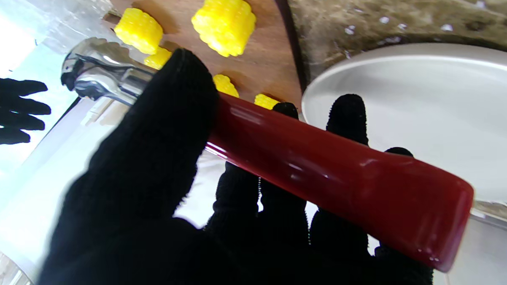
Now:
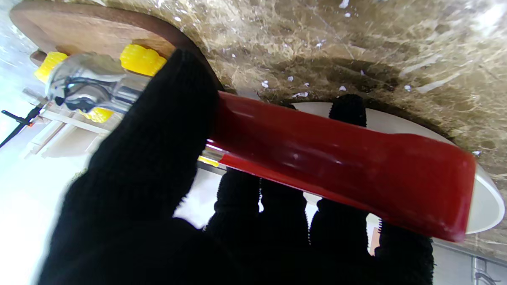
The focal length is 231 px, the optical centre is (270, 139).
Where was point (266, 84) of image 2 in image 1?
[351, 31]
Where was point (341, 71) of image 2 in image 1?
[453, 4]
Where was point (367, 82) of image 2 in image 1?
[482, 18]
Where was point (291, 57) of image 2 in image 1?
out of view
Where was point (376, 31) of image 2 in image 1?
out of view
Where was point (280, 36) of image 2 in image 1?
out of view
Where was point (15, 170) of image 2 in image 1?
[78, 135]
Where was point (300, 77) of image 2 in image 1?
[396, 18]
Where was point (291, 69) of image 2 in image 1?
[388, 8]
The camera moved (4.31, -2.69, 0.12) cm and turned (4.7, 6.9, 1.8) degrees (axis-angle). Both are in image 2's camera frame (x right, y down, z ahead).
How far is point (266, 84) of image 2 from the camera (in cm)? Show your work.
In image 1: (351, 31)
Lens distortion: small
Corrected for the turn = (351, 31) rotated by (-4.7, -6.9, -1.8) degrees = (316, 54)
Disparity in x = 316 − 266 = 50 px
Pixels from centre = 316 − 270 = 46 px
Depth = (focal length × move right − pixels from centre × move ahead) ÷ disparity = (231 × 4.31 − 46 × 0.12) ÷ 50 = (995.61 − 5.52) ÷ 50 = 990.09 ÷ 50 = 19.8 cm
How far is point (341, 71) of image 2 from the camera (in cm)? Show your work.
In image 1: (453, 4)
Lens distortion: small
Corrected for the turn = (453, 4) rotated by (-4.7, -6.9, -1.8) degrees = (402, 33)
Disparity in x = 402 − 341 = 61 px
Pixels from centre = 402 − 270 = 132 px
Depth = (focal length × move right − pixels from centre × move ahead) ÷ disparity = (231 × 4.31 − 132 × 0.12) ÷ 61 = (995.61 − 15.84) ÷ 61 = 979.77 ÷ 61 = 16.1 cm
